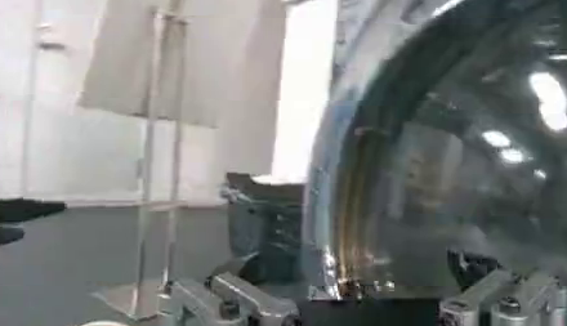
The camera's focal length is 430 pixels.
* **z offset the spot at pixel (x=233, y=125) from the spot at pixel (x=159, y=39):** 1.74 meters
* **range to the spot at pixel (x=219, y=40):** 1.60 meters
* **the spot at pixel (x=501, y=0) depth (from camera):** 0.33 meters
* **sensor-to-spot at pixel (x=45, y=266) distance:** 1.81 meters
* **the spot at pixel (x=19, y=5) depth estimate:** 2.74 meters
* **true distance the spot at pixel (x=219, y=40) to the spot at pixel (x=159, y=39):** 0.24 meters
